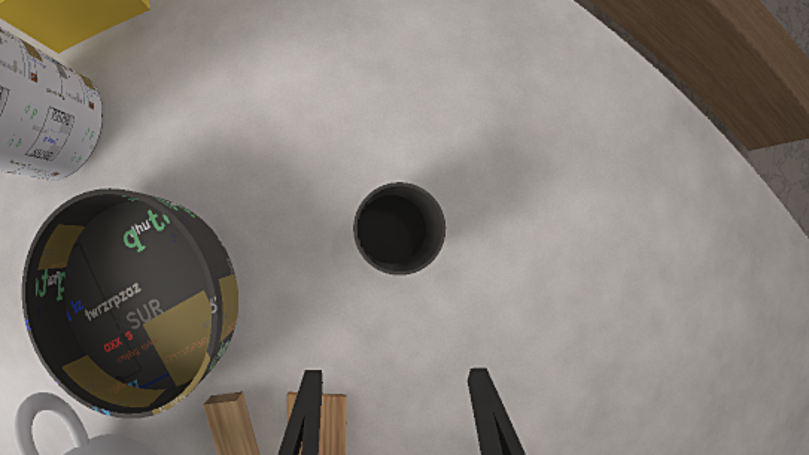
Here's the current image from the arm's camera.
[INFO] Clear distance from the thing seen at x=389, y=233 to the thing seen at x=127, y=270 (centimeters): 6 cm
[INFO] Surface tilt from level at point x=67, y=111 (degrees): 90 degrees
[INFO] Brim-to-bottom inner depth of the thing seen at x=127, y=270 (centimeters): 4 cm
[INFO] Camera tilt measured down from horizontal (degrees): 84 degrees
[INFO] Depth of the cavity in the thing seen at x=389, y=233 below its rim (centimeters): 4 cm
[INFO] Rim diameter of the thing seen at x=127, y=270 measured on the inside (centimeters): 10 cm
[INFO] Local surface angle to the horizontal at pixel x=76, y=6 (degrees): 90 degrees
